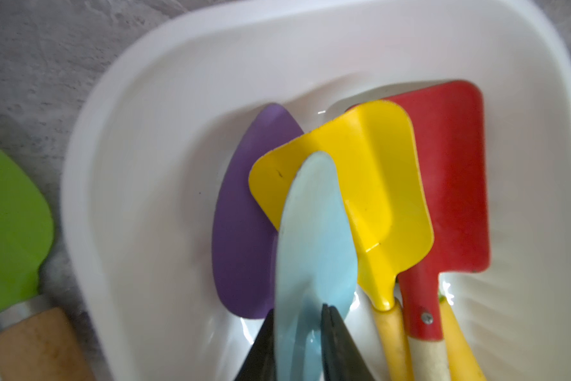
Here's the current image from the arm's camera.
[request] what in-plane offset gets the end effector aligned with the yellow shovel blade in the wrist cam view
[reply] 30 millimeters to the right; 64 millimeters up
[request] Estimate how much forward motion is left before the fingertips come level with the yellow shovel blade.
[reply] About 37 millimeters
